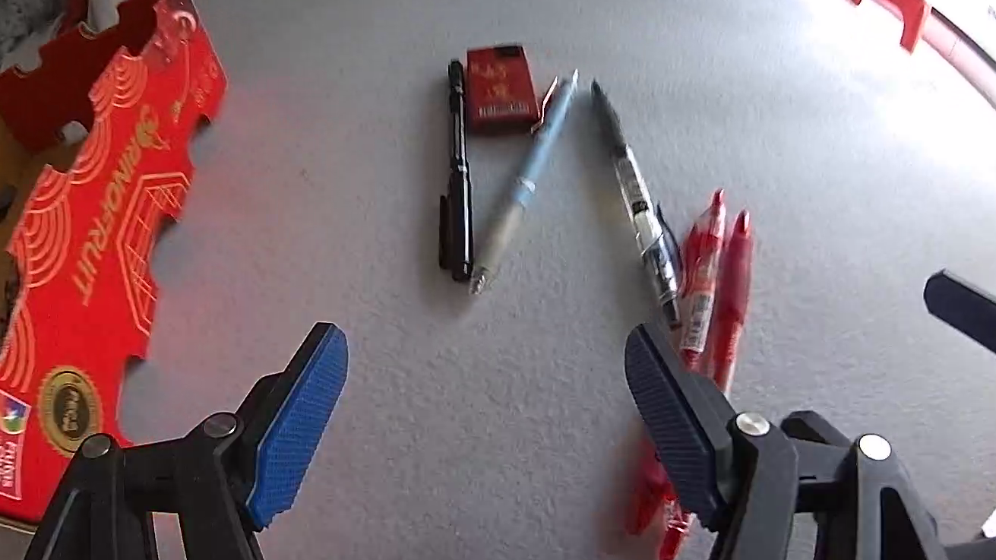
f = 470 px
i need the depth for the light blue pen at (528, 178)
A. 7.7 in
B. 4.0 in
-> A.
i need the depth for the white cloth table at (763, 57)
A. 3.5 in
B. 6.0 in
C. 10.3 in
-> C.
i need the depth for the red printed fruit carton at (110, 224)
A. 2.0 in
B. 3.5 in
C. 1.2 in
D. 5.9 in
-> D.
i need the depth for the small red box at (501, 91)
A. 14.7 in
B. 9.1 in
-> B.
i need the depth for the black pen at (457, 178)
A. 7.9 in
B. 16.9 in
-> A.
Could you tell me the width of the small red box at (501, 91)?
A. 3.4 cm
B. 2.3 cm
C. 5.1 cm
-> A.
